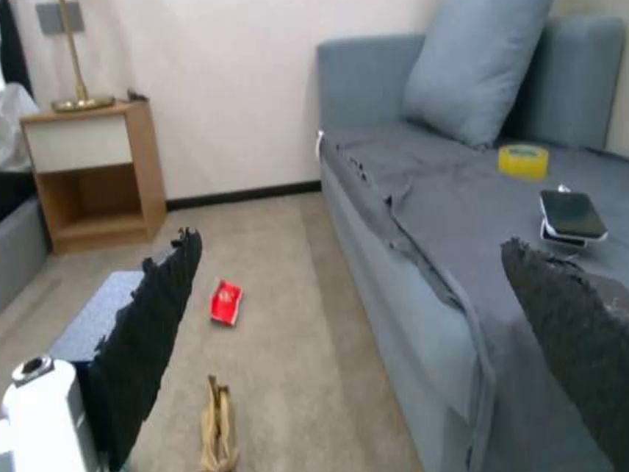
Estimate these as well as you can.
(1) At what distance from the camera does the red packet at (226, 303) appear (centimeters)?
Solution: 110.8 centimetres from the camera.
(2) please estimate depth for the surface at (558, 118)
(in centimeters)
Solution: Somewhere near 110.1 centimetres.
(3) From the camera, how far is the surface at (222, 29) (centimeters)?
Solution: Looks like 170.7 centimetres.
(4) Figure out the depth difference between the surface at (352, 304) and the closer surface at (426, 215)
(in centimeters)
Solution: by 38.3 centimetres
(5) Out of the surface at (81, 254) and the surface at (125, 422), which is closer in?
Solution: Should be the surface at (125, 422).
